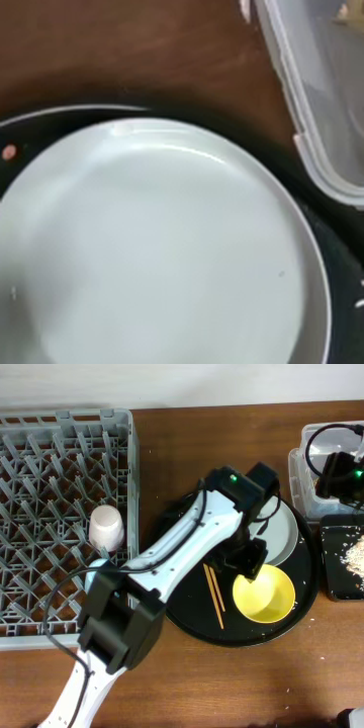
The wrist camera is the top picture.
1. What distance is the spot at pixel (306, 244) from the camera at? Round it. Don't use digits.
Twenty-nine centimetres.
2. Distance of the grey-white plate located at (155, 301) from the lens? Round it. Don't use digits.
Thirty-three centimetres.
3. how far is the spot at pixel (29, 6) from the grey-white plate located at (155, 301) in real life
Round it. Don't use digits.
Seventeen centimetres.
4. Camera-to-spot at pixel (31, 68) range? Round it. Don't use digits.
Thirty-six centimetres.
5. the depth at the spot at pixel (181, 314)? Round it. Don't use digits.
Thirty-two centimetres.
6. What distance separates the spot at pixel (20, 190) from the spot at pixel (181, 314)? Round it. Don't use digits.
Ten centimetres.
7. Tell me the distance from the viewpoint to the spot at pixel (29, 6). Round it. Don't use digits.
Thirty-six centimetres.
